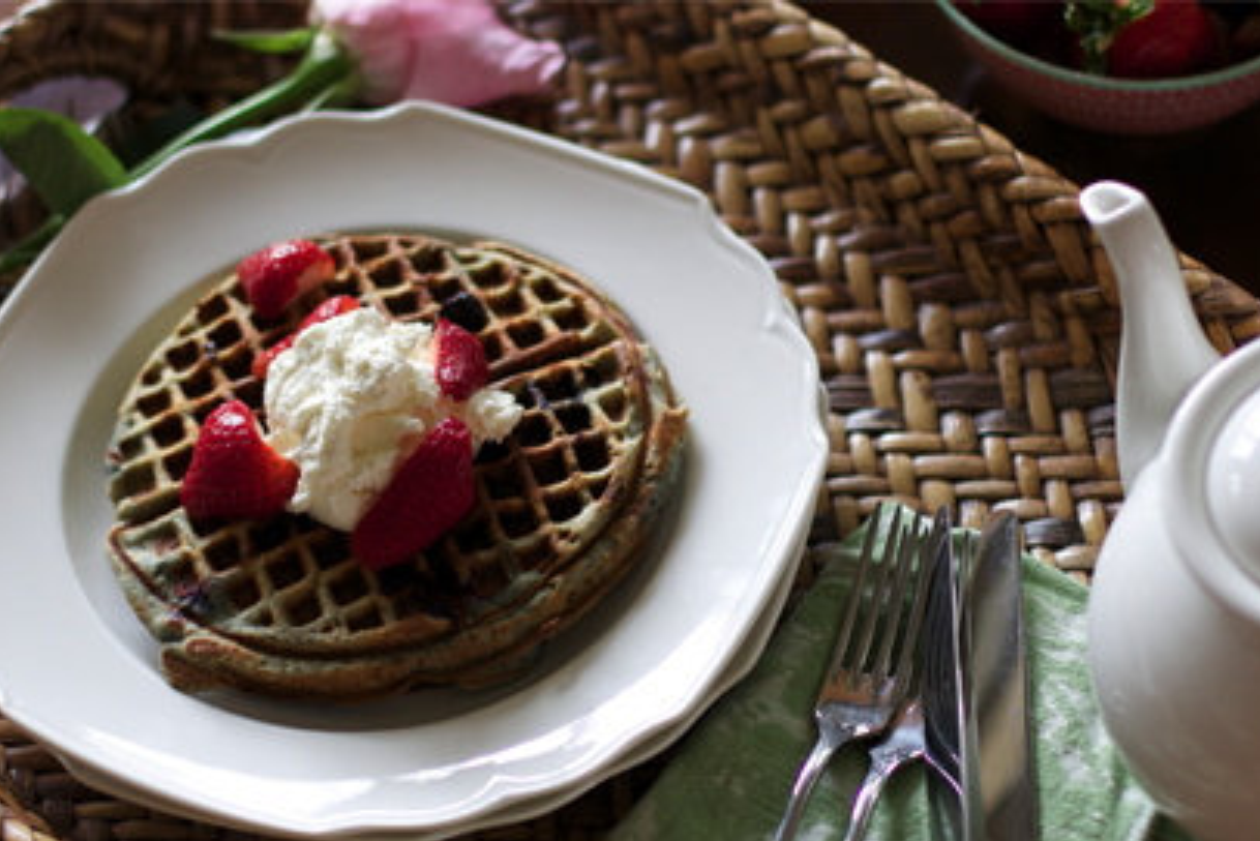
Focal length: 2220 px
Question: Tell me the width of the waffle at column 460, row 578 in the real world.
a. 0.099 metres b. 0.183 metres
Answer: b

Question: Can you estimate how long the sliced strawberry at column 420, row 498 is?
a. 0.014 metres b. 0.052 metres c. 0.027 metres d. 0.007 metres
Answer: b

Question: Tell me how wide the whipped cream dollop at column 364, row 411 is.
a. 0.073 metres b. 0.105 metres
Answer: a

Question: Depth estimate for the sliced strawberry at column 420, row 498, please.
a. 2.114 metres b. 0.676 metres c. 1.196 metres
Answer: b

